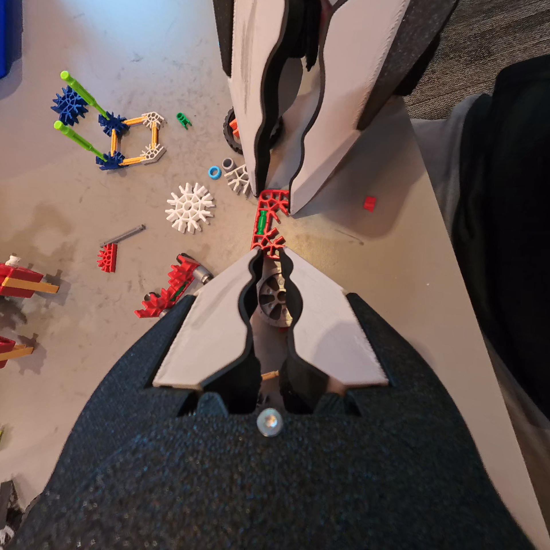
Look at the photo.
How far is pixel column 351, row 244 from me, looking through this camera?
149 mm
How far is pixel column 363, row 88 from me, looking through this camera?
93 mm
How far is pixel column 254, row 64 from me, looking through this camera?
107 mm
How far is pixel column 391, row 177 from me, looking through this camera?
149 mm
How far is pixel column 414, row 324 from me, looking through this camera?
135 mm
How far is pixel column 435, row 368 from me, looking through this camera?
130 mm
